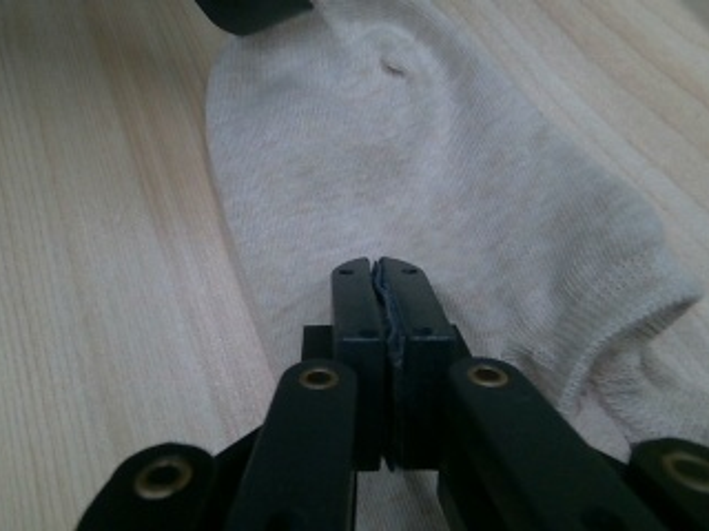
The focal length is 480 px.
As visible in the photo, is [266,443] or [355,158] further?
[355,158]

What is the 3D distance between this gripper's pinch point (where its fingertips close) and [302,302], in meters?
0.02

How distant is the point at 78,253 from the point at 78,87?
0.06 metres

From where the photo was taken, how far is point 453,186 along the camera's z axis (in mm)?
123

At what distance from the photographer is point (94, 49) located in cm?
15.4

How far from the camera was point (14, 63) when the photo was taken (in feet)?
0.52

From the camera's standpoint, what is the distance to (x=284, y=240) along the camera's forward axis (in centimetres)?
12.4

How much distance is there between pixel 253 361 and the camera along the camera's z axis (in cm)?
11.4

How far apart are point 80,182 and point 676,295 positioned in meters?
0.15

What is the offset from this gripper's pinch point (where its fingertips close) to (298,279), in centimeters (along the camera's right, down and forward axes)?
(-1.8, -0.5, 0.7)

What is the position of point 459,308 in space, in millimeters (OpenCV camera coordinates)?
(24, 10, 113)

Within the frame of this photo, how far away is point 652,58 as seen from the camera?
0.13 m

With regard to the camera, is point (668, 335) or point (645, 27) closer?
point (668, 335)

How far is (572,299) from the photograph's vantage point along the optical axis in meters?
0.09

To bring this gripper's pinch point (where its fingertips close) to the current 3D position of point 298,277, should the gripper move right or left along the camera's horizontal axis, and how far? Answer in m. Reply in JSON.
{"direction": "left", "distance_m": 0.018}

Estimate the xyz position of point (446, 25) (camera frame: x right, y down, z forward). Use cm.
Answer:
(2.6, -6.9, 14.0)

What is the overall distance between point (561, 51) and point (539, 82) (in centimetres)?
1.2

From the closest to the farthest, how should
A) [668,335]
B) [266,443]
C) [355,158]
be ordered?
[266,443], [668,335], [355,158]

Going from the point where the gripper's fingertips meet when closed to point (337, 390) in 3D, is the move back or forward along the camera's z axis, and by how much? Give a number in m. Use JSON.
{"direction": "back", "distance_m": 0.051}

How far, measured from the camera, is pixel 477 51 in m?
0.13

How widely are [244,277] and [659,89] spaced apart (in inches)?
4.58

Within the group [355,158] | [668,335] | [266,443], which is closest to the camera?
[266,443]

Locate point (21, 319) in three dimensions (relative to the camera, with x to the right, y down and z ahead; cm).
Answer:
(-9.0, 1.5, 12.5)

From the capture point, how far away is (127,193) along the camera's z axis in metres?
0.13

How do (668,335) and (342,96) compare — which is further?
(342,96)

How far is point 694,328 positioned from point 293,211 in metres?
0.10

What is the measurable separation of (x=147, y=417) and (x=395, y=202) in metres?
0.08
